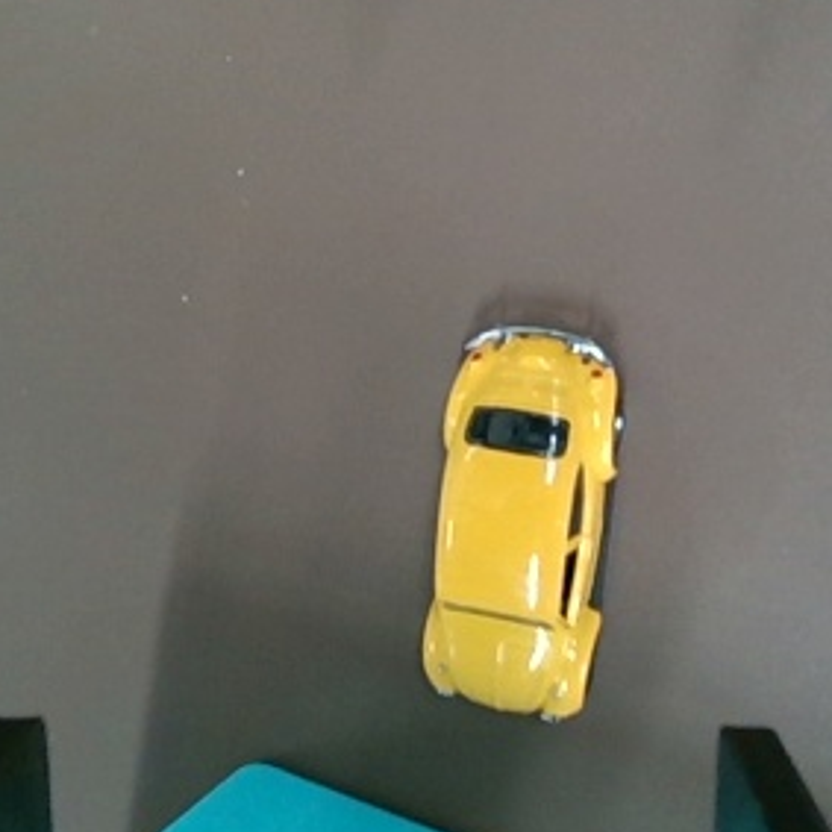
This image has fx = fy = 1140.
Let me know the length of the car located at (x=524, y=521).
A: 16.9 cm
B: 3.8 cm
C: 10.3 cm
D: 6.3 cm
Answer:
C
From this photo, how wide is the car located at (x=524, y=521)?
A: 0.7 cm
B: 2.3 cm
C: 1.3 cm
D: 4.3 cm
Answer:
D
